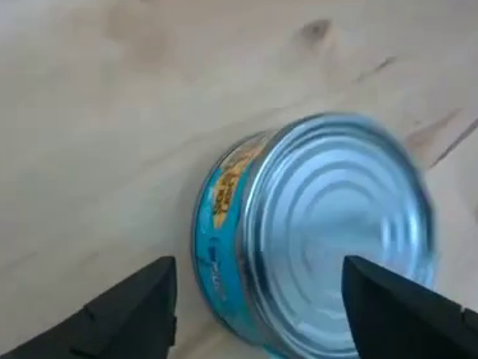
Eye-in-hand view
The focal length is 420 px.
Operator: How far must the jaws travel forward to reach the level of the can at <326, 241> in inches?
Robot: Estimated 0.7 inches.
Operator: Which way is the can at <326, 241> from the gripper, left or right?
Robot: Right, judging by the image.
